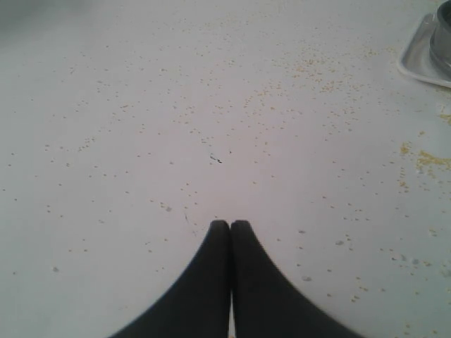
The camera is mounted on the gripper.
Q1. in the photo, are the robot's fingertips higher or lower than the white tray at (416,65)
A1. lower

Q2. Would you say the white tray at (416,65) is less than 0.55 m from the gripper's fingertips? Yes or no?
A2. yes

